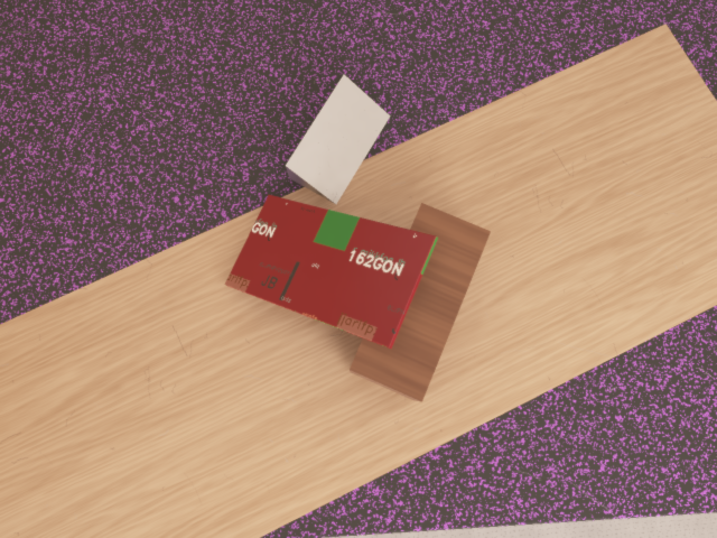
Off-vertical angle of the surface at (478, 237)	90 degrees
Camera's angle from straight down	12 degrees
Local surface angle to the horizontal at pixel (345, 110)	32 degrees
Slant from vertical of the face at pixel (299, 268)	62 degrees
